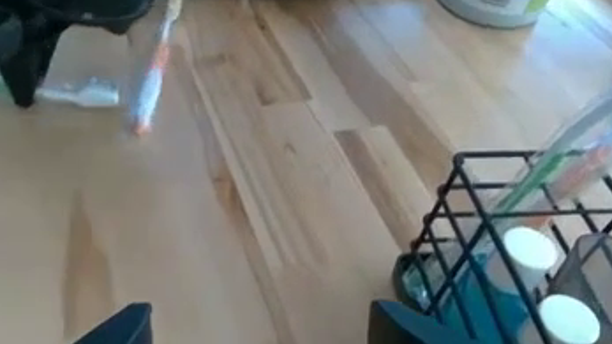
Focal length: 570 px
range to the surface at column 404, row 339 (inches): 4
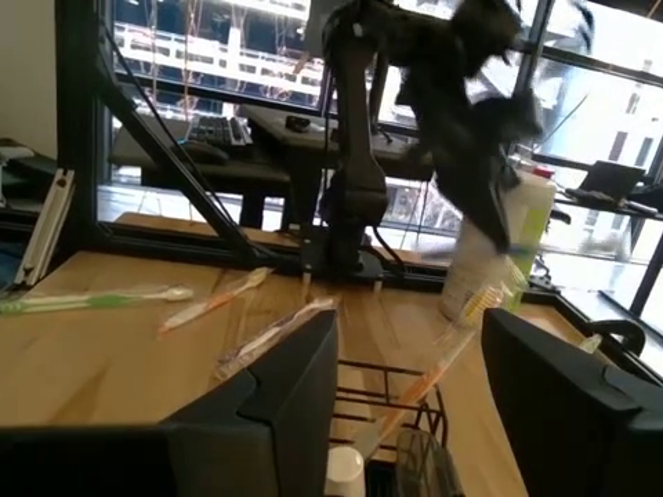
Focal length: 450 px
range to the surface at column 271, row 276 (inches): 26
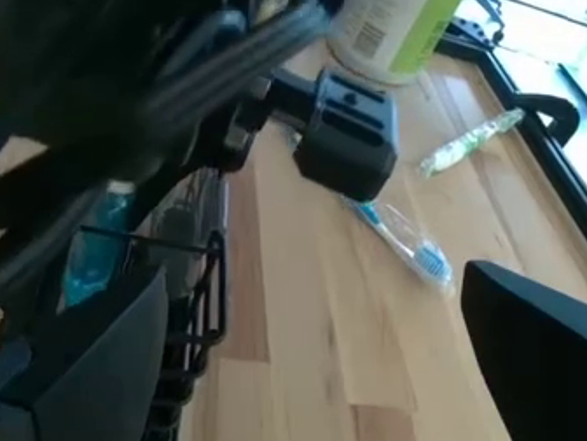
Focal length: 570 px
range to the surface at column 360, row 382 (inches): 13
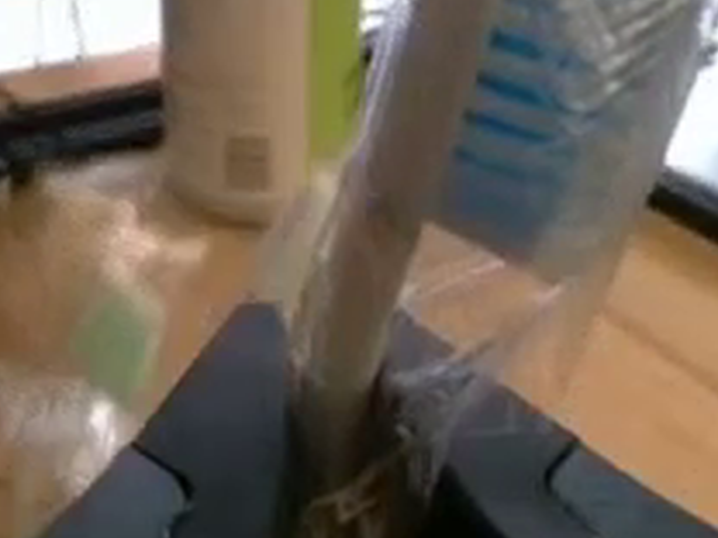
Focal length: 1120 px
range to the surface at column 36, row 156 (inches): 25
